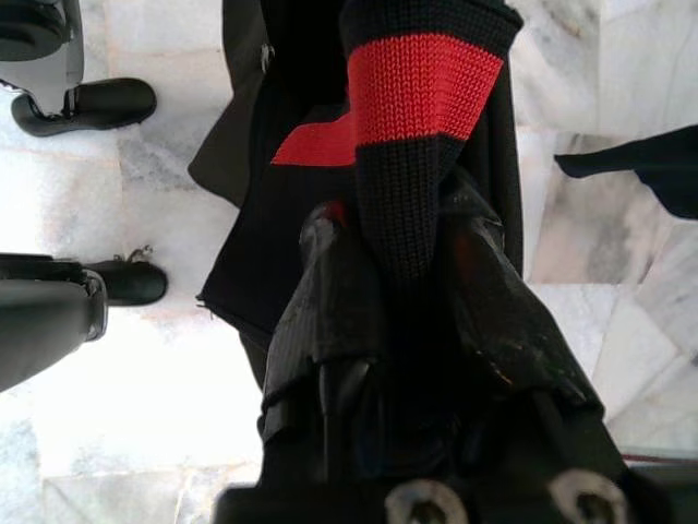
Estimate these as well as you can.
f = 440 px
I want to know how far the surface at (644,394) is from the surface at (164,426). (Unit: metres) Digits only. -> 0.958
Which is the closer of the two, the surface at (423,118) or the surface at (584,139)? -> surface at (423,118)
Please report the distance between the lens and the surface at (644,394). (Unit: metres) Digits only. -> 0.935
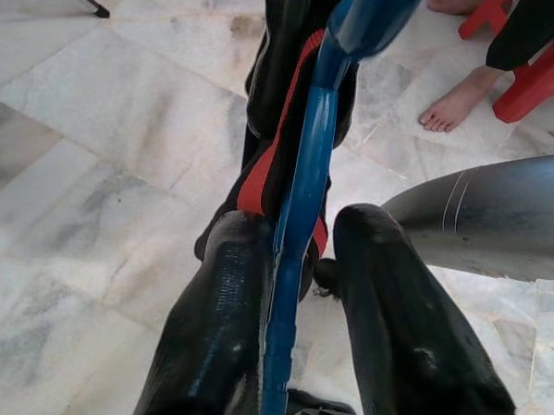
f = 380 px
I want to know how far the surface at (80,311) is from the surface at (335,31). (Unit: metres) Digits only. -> 0.853
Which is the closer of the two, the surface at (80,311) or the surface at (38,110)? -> surface at (80,311)
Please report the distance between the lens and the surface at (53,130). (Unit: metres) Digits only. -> 0.901
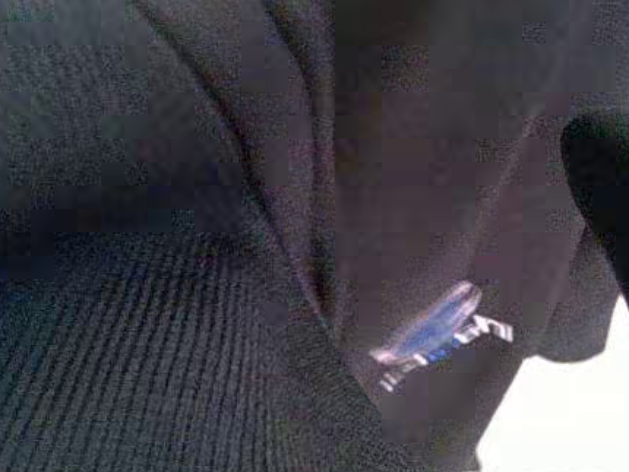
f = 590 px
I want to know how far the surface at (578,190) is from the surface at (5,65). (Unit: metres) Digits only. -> 0.088
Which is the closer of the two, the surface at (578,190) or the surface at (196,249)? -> surface at (196,249)
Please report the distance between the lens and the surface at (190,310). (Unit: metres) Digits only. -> 0.072
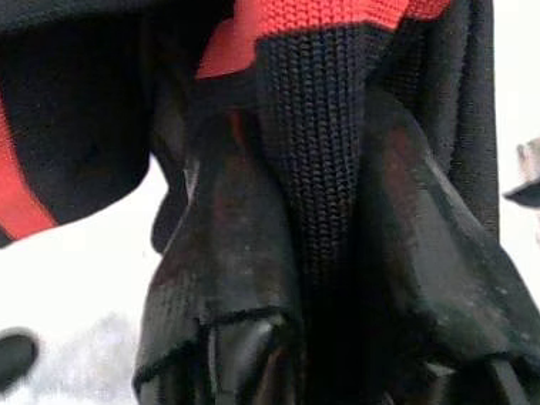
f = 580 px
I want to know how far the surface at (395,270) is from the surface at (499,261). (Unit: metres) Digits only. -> 0.012
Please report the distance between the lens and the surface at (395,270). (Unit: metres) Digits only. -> 0.059
